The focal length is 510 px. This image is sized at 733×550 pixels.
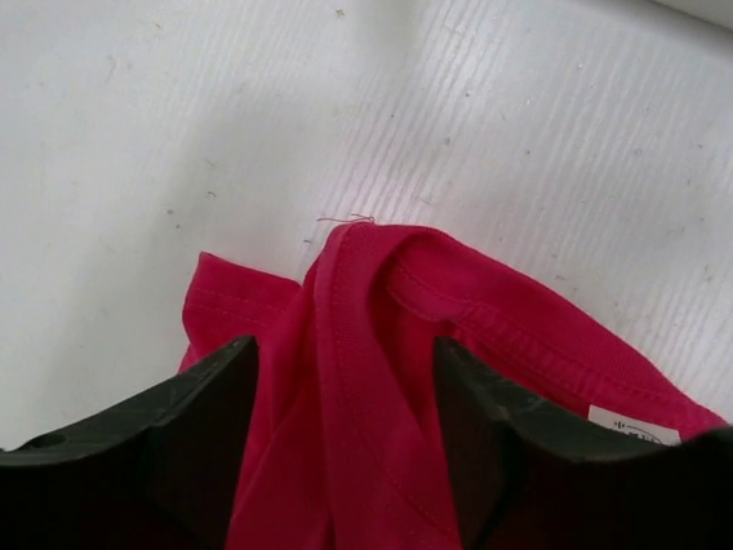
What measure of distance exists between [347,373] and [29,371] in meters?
0.155

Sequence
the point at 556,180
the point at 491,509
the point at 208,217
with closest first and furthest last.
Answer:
the point at 491,509
the point at 556,180
the point at 208,217

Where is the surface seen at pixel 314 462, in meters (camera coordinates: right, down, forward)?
(-0.017, 0.062, 0.165)

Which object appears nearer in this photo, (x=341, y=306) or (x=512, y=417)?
(x=512, y=417)

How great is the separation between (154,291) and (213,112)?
7.7cm

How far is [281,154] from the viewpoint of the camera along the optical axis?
199mm

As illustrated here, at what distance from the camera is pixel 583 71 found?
181 mm

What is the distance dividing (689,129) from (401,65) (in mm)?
103

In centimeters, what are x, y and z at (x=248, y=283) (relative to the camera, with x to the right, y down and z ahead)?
(-4.5, 0.3, 19.0)

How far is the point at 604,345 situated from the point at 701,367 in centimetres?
4.3

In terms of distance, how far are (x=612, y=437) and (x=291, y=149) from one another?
0.520 feet

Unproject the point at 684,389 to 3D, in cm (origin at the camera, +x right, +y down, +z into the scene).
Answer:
(11.1, 4.0, 17.5)

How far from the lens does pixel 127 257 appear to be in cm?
21.0

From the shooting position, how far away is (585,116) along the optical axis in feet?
0.592

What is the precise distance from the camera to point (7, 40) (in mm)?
220

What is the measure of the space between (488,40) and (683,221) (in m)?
0.094

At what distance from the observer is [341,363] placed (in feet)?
0.523

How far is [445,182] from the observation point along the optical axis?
0.618 ft

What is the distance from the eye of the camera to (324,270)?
0.537 ft

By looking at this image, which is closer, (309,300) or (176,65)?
(309,300)

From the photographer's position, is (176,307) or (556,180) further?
(176,307)

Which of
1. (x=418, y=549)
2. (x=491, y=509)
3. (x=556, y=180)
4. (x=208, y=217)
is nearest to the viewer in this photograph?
(x=491, y=509)

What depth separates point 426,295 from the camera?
0.161 m
